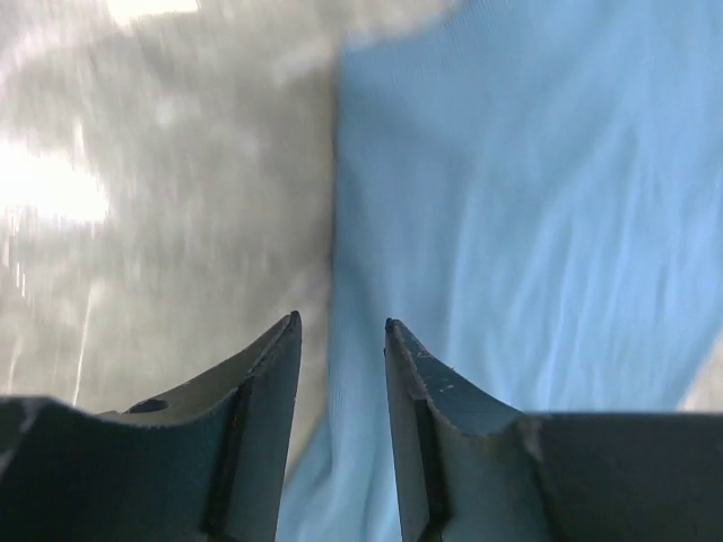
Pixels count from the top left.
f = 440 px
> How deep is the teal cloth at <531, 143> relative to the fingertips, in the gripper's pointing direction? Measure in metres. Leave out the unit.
0.105
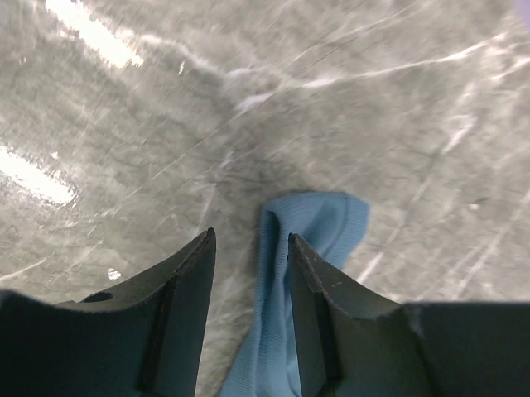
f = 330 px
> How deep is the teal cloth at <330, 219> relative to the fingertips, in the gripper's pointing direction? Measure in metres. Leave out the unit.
0.038
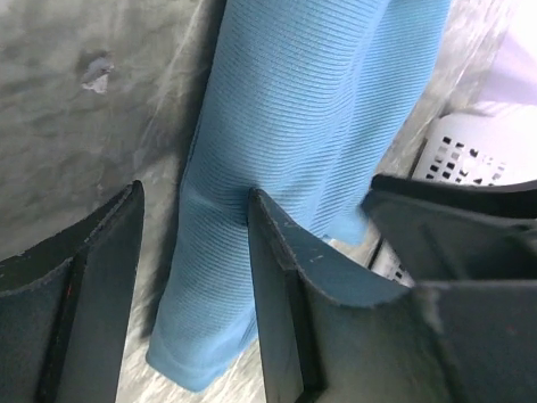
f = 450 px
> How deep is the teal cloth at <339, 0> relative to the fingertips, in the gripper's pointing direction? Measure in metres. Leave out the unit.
0.037
